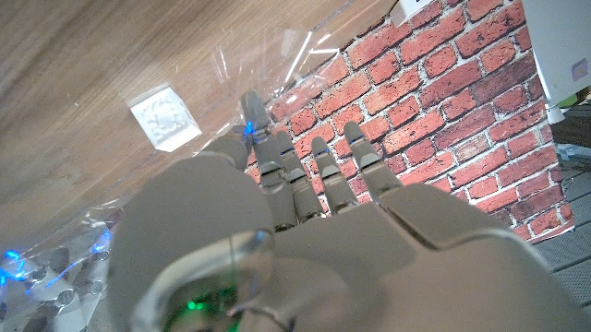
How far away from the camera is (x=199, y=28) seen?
20.3 centimetres

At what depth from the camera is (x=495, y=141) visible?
0.65 meters

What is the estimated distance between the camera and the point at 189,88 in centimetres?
29.9

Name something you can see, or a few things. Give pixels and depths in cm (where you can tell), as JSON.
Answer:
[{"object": "crinkled clear cellophane sheet", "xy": [305, 55]}, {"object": "small white box", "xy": [166, 117], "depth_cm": 28.7}]

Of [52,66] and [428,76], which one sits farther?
[428,76]

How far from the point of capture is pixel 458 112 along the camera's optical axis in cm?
63.5

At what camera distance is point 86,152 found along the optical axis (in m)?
0.29

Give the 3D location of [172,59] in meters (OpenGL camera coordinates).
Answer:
(-0.128, 0.110, -0.221)

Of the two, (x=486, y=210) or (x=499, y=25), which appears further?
(x=486, y=210)

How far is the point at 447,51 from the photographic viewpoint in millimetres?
602

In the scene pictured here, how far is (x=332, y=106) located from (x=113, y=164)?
1.885ft

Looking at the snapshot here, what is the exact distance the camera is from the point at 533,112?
0.62 meters

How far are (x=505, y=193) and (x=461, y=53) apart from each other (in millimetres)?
445

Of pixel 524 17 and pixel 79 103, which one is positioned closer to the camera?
pixel 79 103

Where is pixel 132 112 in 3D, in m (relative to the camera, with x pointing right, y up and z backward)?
(-0.203, 0.070, -0.264)

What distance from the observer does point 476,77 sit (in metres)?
0.61

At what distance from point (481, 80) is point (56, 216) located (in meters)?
1.15

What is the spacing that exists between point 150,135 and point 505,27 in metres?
0.91
